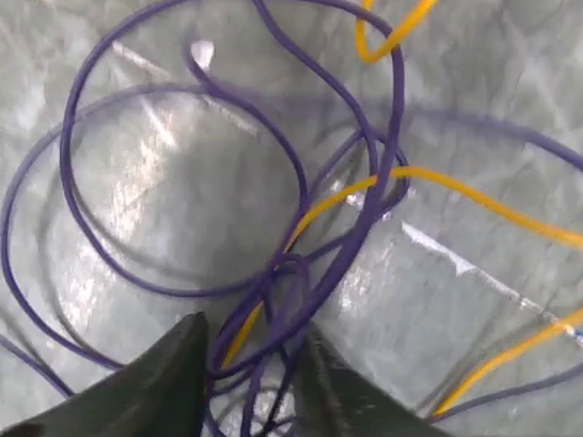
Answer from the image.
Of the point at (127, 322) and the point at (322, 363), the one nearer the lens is the point at (322, 363).
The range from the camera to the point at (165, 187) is 143 mm.
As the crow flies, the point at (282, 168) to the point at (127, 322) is 58 mm.
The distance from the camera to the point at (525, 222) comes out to 150 mm.
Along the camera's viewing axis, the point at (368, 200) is 147 mm out.
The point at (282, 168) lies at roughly 144 mm from the camera.
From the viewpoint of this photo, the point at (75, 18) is 134 mm away.
